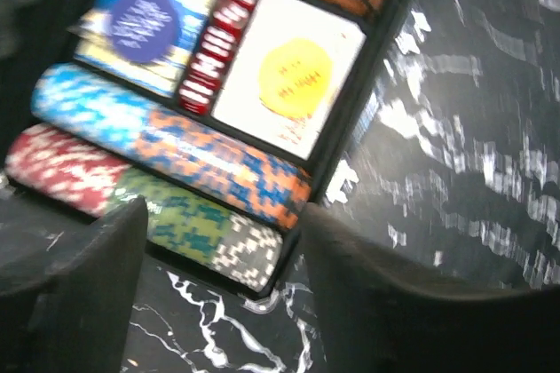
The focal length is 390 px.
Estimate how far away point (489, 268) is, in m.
0.276
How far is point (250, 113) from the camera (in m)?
0.250
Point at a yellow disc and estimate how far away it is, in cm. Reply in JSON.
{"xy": [298, 65], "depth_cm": 23.8}
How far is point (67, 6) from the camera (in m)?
0.241
